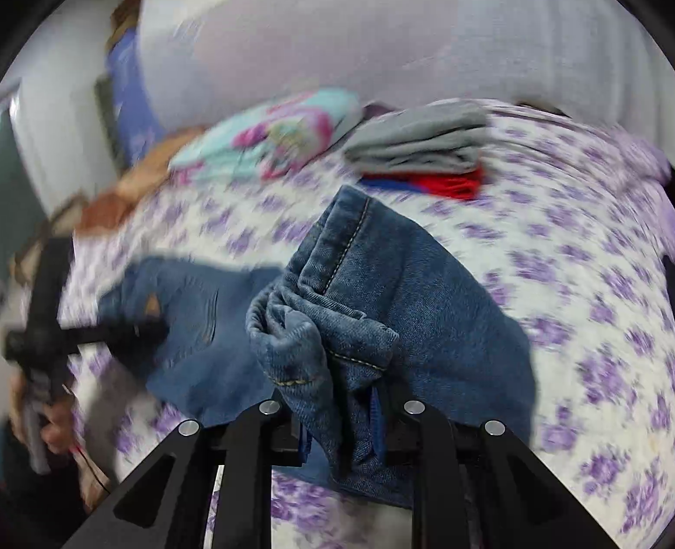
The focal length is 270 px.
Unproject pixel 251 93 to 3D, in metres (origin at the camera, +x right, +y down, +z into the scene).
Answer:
(-0.300, -0.640, 0.746)

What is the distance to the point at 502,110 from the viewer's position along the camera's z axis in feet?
1.594

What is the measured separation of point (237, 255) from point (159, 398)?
0.209 m

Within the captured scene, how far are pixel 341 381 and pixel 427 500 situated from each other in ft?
0.185

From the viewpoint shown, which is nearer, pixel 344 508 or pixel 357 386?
pixel 357 386

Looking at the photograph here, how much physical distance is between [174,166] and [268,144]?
0.353 metres

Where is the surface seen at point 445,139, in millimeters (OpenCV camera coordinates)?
(163, -208, 347)

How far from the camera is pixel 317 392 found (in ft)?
0.253

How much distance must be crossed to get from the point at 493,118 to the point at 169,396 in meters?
0.799

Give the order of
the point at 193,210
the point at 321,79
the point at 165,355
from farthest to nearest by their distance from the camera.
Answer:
1. the point at 321,79
2. the point at 193,210
3. the point at 165,355

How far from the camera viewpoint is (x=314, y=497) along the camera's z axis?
0.453 ft

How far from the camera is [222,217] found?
17.00 inches

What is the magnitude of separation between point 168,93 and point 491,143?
1163 millimetres

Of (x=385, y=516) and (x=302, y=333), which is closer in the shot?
(x=302, y=333)

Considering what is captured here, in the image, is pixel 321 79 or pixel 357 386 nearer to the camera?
pixel 357 386

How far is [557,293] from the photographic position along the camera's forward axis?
0.742 ft

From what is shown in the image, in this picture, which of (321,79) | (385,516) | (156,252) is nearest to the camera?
(385,516)

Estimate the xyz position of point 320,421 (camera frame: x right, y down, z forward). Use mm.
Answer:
(-6, 48, 79)

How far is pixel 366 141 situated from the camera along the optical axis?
0.389m

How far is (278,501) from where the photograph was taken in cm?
13.6

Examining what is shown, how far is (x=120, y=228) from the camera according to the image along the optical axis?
0.512 m

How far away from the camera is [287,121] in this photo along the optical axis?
0.489 meters

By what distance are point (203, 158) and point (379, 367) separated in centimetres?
66.0
